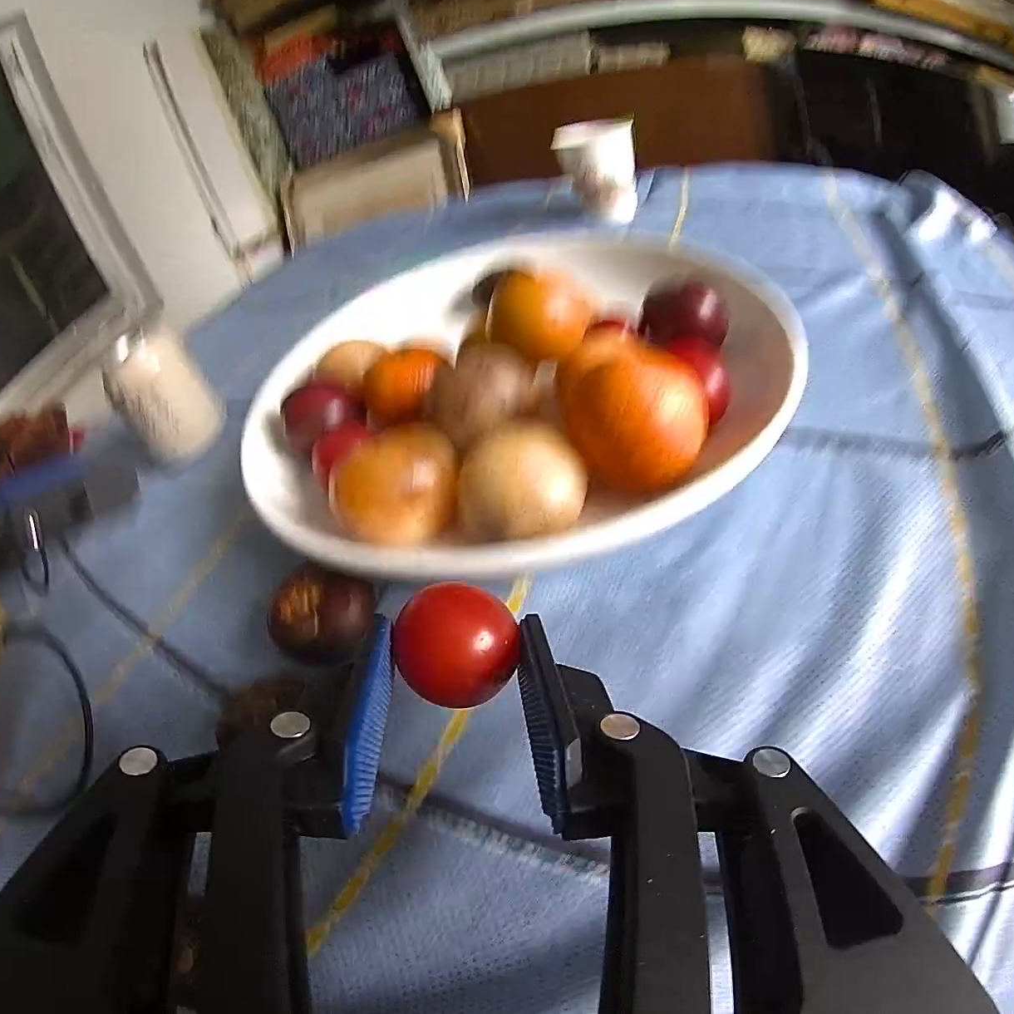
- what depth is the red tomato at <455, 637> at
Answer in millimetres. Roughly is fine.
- around 109 millimetres
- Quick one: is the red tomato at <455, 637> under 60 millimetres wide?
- yes
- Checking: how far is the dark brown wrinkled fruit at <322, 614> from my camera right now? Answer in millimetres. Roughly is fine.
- around 164 millimetres
